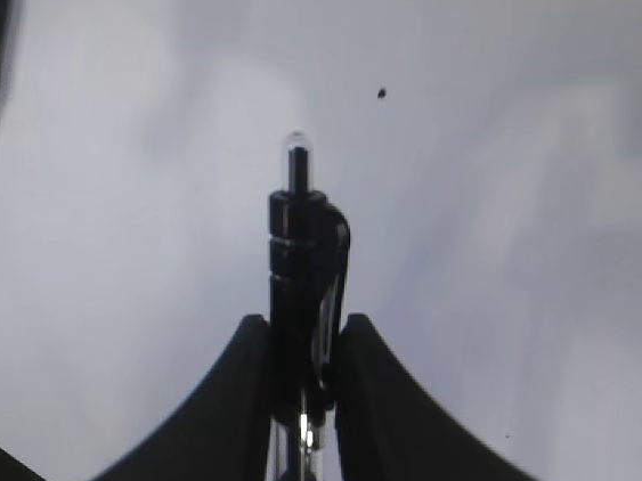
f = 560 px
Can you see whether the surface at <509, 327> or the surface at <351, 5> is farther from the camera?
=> That would be the surface at <509, 327>.
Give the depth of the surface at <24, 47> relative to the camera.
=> The depth is 196 mm.
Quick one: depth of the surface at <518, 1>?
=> It's about 171 mm away.
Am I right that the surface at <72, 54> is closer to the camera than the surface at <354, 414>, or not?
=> no
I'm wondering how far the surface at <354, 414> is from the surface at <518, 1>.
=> I'd say 139 mm.
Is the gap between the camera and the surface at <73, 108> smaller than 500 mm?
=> yes
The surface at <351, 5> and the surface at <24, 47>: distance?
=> About 117 mm.
